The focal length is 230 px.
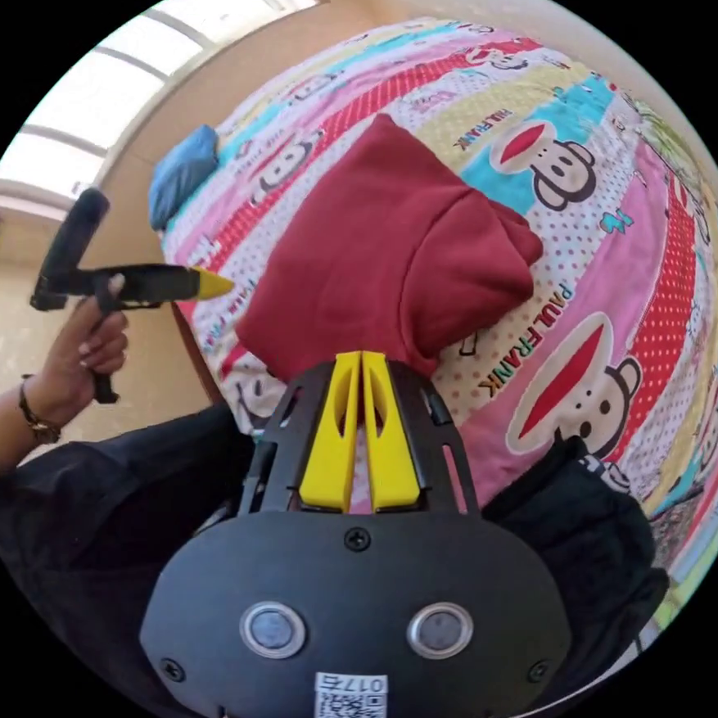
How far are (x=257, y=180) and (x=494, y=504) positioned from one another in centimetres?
64.0

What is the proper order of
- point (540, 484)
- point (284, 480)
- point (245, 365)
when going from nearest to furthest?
1. point (284, 480)
2. point (540, 484)
3. point (245, 365)

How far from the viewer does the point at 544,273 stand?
0.199 meters

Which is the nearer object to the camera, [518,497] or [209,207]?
[518,497]

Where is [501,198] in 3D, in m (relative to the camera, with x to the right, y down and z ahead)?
(0.178, -0.201, 0.211)

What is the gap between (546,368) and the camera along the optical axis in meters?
0.193

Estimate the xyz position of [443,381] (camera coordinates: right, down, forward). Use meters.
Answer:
(0.087, 0.023, 0.225)

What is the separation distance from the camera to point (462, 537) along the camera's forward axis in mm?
42

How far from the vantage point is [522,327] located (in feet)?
0.674

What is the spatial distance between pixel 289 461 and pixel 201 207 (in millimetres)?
616

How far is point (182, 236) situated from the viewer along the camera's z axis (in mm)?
403

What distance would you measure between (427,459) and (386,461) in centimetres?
1.3

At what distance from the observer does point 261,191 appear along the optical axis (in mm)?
336

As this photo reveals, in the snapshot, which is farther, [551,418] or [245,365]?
[245,365]

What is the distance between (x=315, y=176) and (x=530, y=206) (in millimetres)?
322

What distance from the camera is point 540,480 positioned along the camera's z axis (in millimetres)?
180

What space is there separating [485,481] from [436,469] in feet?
0.670

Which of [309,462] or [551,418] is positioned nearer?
[309,462]

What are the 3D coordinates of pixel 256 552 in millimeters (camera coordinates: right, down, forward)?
(-24, 45, 39)

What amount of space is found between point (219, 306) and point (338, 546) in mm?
378

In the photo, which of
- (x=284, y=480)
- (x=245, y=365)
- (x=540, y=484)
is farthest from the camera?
(x=245, y=365)

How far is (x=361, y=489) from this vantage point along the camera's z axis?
0.232m

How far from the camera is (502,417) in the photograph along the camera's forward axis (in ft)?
0.668
